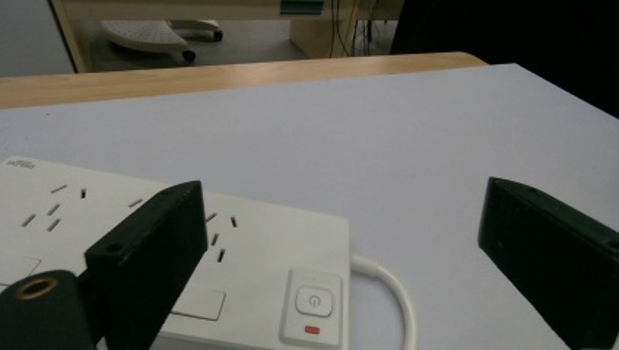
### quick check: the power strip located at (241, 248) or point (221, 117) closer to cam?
The power strip located at (241, 248)

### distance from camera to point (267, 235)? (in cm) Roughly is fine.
18 cm

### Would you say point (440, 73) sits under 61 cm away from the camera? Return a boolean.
True

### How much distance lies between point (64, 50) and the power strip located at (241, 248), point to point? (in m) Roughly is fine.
1.38 m

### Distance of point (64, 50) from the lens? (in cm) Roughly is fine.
114 cm

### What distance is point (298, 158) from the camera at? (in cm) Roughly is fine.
28 cm

